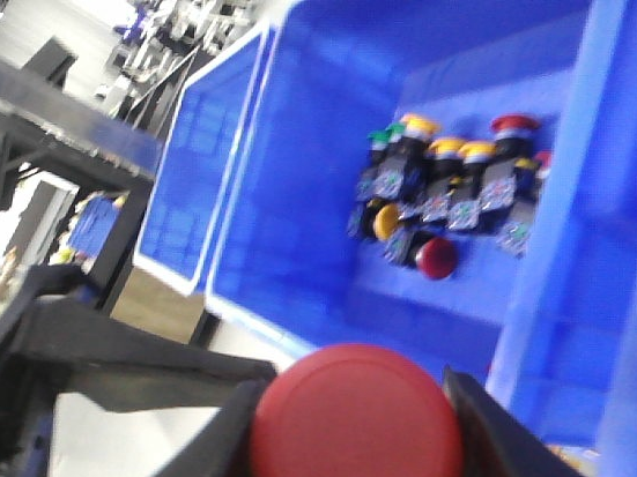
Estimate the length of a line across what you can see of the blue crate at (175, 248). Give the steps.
Real span ≈ 32.8 cm
Edge pixels: (165, 282), (231, 50)
Apparent span = √((231 − 165)² + (282 − 50)²) = 241 px
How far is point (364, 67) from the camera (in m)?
0.64
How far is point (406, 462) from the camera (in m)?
0.10
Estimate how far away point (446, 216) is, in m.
0.51
